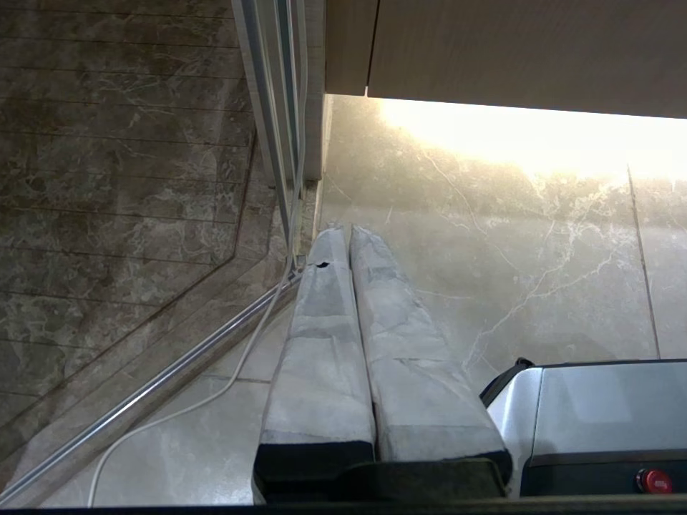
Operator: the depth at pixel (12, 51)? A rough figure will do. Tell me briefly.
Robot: The depth of pixel (12, 51) is 81 cm.
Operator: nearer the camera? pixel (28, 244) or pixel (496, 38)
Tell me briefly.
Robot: Of pixel (28, 244) and pixel (496, 38), the shallower in depth is pixel (496, 38).
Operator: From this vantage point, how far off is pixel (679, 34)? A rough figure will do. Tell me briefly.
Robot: Pixel (679, 34) appears at a camera distance of 52 cm.
